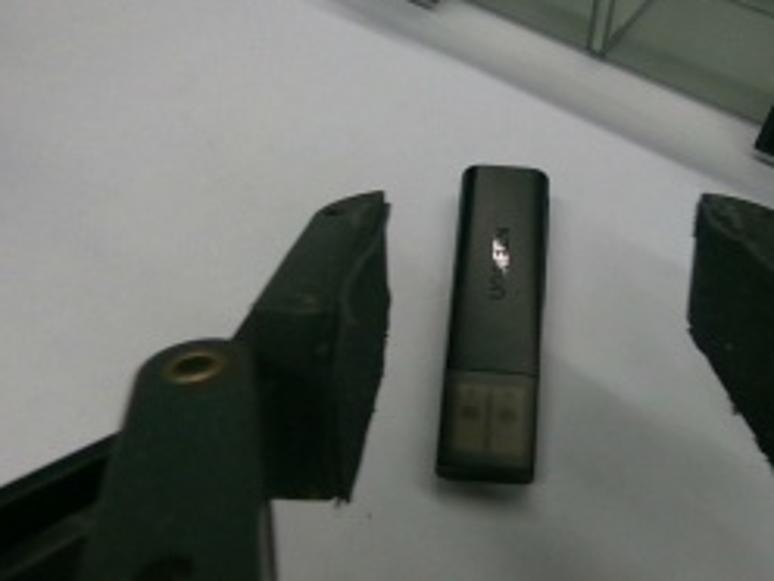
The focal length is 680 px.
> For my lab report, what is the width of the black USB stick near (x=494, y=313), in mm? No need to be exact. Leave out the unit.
16
